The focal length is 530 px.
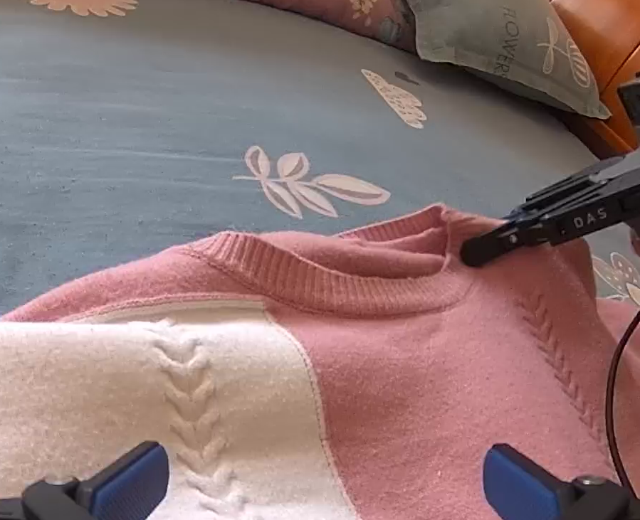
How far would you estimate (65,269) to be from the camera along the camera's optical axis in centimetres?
24.1

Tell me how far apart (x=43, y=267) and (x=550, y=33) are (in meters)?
0.89

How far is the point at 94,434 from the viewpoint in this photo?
5.47 inches

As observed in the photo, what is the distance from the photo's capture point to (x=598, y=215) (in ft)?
0.91

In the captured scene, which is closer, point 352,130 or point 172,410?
point 172,410

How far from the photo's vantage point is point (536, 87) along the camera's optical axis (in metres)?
0.83

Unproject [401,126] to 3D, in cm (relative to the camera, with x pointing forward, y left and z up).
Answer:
(54.4, -8.4, 14.2)

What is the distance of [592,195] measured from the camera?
0.948 ft

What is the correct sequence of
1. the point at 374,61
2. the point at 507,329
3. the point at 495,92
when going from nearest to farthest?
the point at 507,329
the point at 374,61
the point at 495,92

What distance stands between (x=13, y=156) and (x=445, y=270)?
0.898 ft

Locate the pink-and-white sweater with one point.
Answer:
[404, 371]

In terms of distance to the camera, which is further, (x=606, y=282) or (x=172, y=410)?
(x=606, y=282)

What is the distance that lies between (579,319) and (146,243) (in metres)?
0.27

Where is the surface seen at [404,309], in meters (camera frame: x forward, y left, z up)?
(0.262, -0.042, -0.025)

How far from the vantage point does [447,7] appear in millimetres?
755

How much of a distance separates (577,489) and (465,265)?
0.25 m

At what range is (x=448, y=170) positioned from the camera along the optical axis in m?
0.51

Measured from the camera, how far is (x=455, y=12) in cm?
74.8
